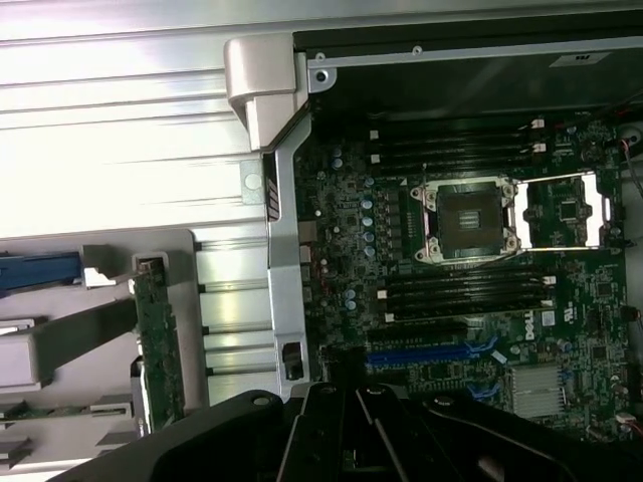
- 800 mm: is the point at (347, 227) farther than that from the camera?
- No
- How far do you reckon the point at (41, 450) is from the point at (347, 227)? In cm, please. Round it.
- Looks like 35 cm.
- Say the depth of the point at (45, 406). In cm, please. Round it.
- Maybe 36 cm.
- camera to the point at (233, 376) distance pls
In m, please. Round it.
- Estimated at 0.37 m.
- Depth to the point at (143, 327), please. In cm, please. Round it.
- The camera is 29 cm from the point at (143, 327).
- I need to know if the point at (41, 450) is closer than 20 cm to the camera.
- No
